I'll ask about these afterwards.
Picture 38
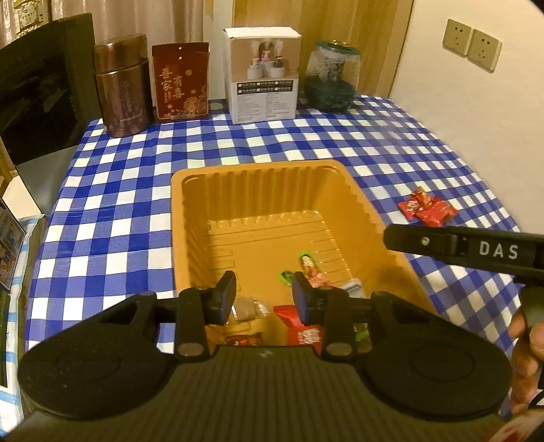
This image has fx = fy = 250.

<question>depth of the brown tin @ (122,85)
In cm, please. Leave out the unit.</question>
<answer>36.9</answer>
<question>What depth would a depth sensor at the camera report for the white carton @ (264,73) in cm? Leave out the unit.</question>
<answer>42.2</answer>
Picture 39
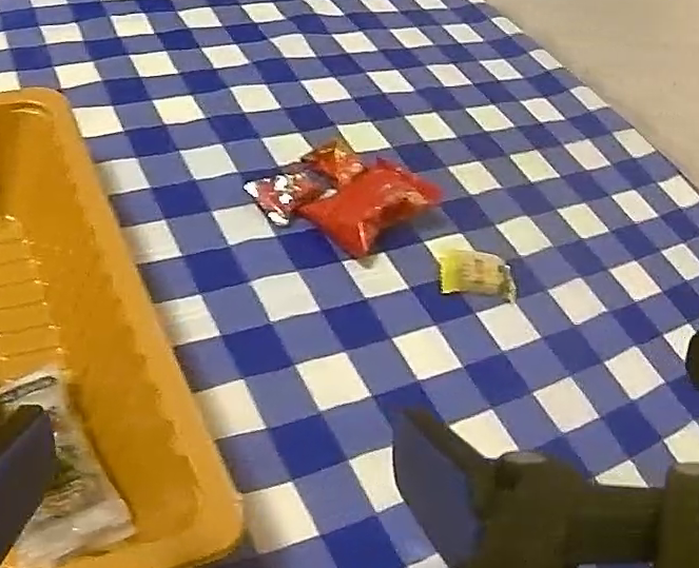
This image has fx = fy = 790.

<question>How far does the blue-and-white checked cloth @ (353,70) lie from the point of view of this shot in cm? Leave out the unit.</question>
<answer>57.6</answer>
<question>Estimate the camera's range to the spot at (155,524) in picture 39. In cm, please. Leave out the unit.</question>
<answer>28.1</answer>
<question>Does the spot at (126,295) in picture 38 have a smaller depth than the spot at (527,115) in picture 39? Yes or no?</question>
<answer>yes</answer>
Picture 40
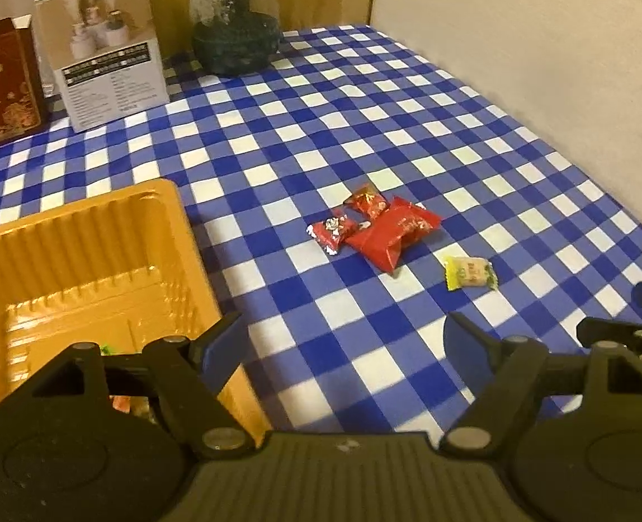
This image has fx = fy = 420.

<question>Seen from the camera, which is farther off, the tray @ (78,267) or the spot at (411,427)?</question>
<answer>tray @ (78,267)</answer>
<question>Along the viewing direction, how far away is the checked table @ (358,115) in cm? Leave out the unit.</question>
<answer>48.0</answer>
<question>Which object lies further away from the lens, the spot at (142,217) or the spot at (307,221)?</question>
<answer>spot at (307,221)</answer>
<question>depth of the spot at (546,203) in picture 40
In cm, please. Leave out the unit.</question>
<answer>39.4</answer>
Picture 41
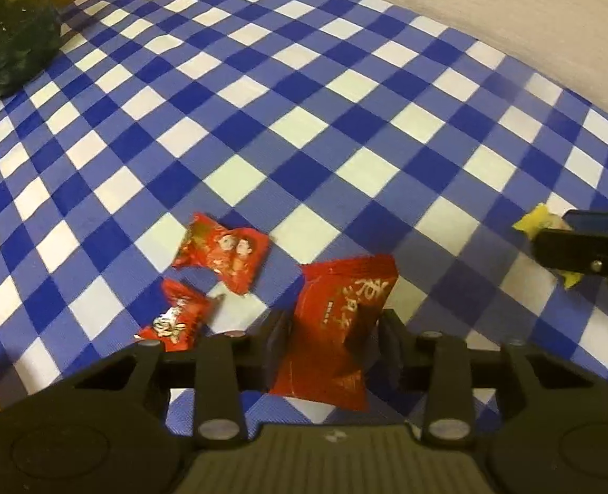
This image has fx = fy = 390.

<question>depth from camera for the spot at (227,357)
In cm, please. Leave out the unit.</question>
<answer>9.0</answer>
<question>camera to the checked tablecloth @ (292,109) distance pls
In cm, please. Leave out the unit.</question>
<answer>25.3</answer>
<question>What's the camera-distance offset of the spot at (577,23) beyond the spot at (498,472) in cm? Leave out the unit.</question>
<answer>16.5</answer>
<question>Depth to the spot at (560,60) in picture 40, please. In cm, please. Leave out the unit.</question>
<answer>39.8</answer>
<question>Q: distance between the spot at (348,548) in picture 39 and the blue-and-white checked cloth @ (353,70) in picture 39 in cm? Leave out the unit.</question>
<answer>37.4</answer>
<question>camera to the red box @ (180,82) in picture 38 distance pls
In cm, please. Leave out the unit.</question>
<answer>41.9</answer>
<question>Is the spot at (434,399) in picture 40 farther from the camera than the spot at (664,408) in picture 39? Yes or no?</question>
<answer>no</answer>
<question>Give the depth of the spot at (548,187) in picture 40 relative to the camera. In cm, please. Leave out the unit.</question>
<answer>41.1</answer>
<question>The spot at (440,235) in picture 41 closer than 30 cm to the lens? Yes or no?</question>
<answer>yes</answer>
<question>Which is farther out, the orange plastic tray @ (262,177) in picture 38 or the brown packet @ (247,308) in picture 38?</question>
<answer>orange plastic tray</answer>
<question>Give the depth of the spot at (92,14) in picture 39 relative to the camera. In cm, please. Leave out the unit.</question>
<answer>55.7</answer>
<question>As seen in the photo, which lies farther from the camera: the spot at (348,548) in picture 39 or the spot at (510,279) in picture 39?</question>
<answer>spot at (510,279) in picture 39</answer>
